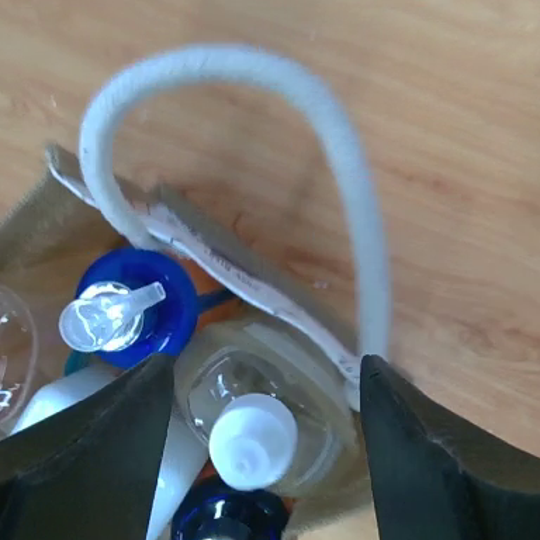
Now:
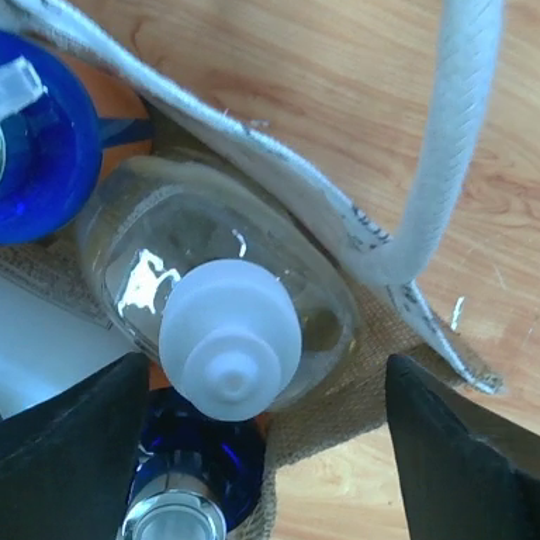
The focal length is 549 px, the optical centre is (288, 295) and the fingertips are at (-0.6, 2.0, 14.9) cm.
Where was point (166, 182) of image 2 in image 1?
[228, 343]
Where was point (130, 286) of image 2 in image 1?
[203, 405]
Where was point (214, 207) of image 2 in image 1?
[255, 360]
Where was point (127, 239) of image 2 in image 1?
[202, 376]
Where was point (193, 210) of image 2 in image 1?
[243, 361]
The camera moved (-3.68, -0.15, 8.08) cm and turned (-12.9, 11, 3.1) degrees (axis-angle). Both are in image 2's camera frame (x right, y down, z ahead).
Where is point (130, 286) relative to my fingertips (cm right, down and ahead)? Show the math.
Same point in image 1: (203, 405)
Lens distortion: small
Without the rotation = (203, 405) rotated by (12.9, -11, -3.1) degrees = (96, 289)
Parallax in x = 96 - 130 = -34 px
Pixels from centre = 96 - 288 = -192 px
Depth = (focal length * move right - pixels from centre * move ahead) / parallax = (549 * (-3.68) - (-192) * 8.08) / (-34) = (-2020.32 - (-1551.36)) / (-34) = -468.96 / (-34) = 13.8 cm
Right of the camera = (x - centre x) * depth / focal length = (130 - 288) * 13.8 / 549 = -4.0 cm
Down from the camera = (y - centre y) * depth / focal length = (286 - 295) * 13.8 / 549 = -0.2 cm
Offset = (right, down, depth) - fingertips = (-4.0, -0.2, 13.8) - (-0.6, 2.0, 14.9) = (-3.4, -2.2, -1.1) cm
Would the fingertips close on that exact spot? no
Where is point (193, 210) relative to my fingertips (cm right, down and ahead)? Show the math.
Same point in image 1: (243, 361)
Lens distortion: small
Without the rotation = (243, 361) rotated by (12.9, -11, -3.1) degrees = (134, 242)
Parallax in x = 134 - 193 = -59 px
Pixels from centre = 134 - 288 = -154 px
Depth = (focal length * move right - pixels from centre * move ahead) / parallax = (549 * (-3.68) - (-154) * 8.08) / (-59) = (-2020.32 - (-1244.32)) / (-59) = -776 / (-59) = 13.2 cm
Right of the camera = (x - centre x) * depth / focal length = (193 - 288) * 13.2 / 549 = -2.3 cm
Down from the camera = (y - centre y) * depth / focal length = (210 - 295) * 13.2 / 549 = -2.0 cm
Offset = (right, down, depth) - fingertips = (-2.3, -2.0, 13.2) - (-0.6, 2.0, 14.9) = (-1.7, -4.0, -1.7) cm
Would the fingertips close on that exact spot? no
